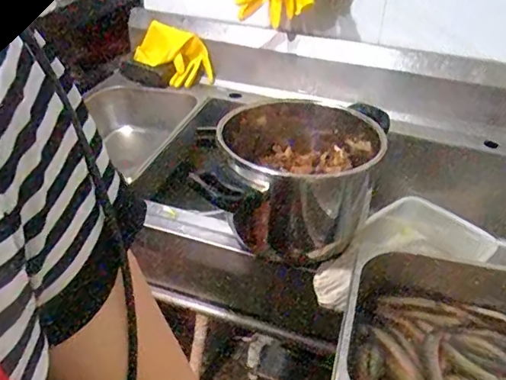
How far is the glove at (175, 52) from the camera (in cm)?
131.6
